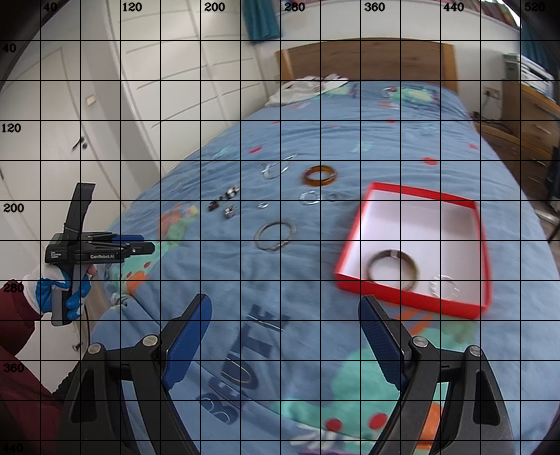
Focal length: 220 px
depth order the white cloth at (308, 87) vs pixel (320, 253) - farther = white cloth at (308, 87)
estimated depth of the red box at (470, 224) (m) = 0.269
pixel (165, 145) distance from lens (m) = 1.168
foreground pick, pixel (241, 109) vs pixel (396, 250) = pixel (396, 250)
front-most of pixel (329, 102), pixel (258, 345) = pixel (258, 345)
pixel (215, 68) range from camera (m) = 1.279
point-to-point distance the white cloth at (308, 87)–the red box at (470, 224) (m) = 1.461
